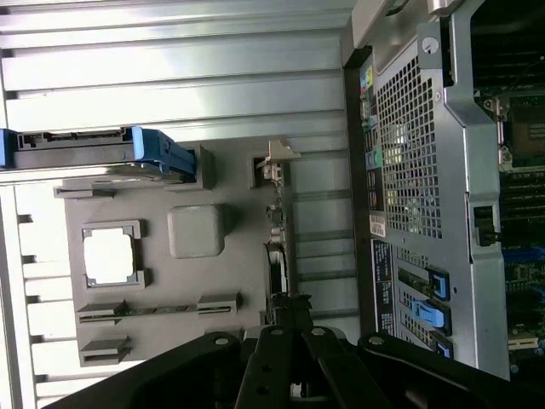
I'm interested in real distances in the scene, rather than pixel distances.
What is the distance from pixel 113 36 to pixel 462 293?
364 millimetres

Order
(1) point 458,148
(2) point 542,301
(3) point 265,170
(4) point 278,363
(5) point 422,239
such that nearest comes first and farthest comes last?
(4) point 278,363 < (1) point 458,148 < (5) point 422,239 < (3) point 265,170 < (2) point 542,301

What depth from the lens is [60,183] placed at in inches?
10.73

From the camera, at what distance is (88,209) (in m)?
0.320

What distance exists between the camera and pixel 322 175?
0.329m

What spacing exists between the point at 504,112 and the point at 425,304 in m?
0.220

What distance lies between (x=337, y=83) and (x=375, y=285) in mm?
197

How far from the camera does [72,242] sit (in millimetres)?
319

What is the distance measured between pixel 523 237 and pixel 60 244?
45.0cm

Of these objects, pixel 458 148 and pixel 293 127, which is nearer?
pixel 458 148

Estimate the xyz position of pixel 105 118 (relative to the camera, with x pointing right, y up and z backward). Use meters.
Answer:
(-0.164, 0.089, -0.327)

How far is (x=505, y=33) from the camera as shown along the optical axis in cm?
31.0

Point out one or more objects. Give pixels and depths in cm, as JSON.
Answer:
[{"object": "gpu", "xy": [279, 229], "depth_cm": 25.3}]

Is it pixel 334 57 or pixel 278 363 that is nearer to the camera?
pixel 278 363

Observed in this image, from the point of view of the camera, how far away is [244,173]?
0.324 metres

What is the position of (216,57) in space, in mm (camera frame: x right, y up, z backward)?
(-54, 147, -325)

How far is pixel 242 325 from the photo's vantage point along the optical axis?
0.327m

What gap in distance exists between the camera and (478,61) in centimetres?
30.9
